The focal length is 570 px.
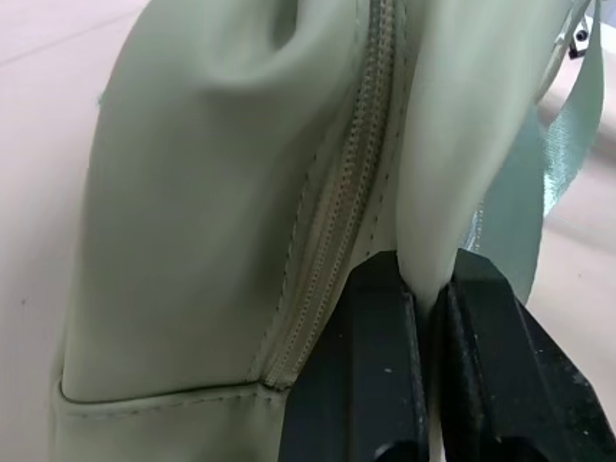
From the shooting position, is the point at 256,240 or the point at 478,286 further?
the point at 256,240

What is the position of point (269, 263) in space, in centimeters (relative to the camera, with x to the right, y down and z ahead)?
(-0.6, 0.6, 9.8)

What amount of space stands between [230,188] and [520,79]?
0.150 ft

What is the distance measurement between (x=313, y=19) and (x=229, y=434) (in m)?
0.076

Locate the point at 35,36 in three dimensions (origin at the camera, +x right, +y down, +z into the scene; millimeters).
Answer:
(-145, -104, 316)

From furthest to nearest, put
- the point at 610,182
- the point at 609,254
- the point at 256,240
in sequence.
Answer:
the point at 610,182 → the point at 609,254 → the point at 256,240

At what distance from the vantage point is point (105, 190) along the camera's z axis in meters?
0.087

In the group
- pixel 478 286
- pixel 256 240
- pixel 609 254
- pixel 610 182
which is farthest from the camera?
pixel 610 182

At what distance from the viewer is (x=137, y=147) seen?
8.4 cm

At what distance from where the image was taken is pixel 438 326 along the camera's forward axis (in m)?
0.077

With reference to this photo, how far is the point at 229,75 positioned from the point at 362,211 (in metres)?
0.030

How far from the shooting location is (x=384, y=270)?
81mm

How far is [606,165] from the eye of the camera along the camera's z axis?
15.04 inches

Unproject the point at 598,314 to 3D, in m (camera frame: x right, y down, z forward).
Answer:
(0.144, 0.042, 0.267)

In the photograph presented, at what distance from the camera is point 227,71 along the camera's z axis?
0.270 ft

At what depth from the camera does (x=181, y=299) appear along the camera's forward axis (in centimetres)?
9.5

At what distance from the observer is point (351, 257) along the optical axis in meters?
0.096

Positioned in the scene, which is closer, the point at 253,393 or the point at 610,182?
the point at 253,393

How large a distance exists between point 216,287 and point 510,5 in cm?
6.5

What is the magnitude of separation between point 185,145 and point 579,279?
258 mm

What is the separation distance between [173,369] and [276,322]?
20 mm

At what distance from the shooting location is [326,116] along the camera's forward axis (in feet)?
0.291

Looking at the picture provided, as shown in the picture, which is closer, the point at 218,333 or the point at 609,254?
the point at 218,333
